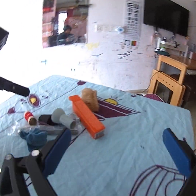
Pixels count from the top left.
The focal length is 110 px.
Straight-line distance, the blue rag at (34, 137) to the surface at (71, 180): 9.5 centimetres.
Straight-line distance, the surface at (130, 52) to the orange box at (87, 116): 145.3 centimetres.
Straight-line distance, the surface at (167, 167) to the grey cup at (64, 118): 20.6 centimetres.
Straight-line distance, the surface at (109, 98) to the surface at (145, 156): 19.9 centimetres.
Straight-line distance, the surface at (93, 52) to the surface at (195, 91): 142.5 centimetres.
